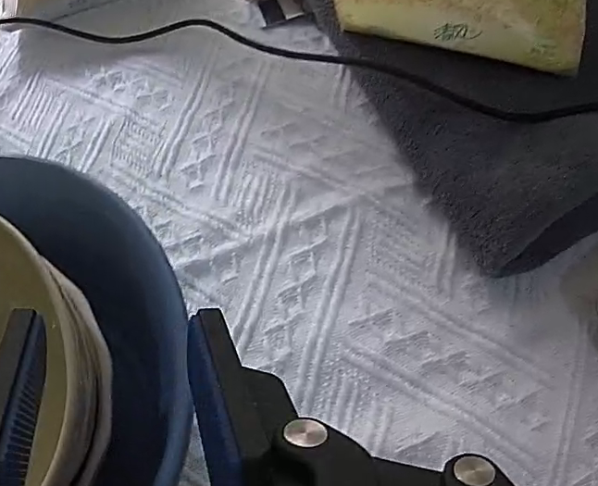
the surface at (144, 227) or the surface at (441, 300) in front	The surface at (144, 227)
closer to viewer the surface at (464, 64) vs the surface at (545, 398)	The surface at (545, 398)
the surface at (242, 227) depth	252 mm
spatial distance the surface at (545, 398) to the surface at (441, 300)	61 mm
